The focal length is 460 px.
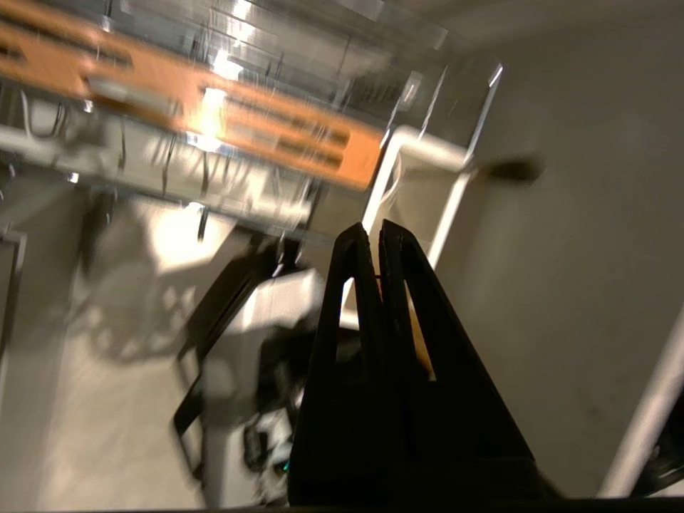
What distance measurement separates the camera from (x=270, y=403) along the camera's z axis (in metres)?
0.809

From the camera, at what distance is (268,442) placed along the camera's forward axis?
2.692 feet

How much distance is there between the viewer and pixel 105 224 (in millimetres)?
871

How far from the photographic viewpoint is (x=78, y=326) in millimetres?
923

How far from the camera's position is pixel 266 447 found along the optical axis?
2.719 feet

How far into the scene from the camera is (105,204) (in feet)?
2.817

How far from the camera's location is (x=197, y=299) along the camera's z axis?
975 mm

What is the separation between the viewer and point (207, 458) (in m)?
0.817

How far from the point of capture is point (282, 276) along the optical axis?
768mm
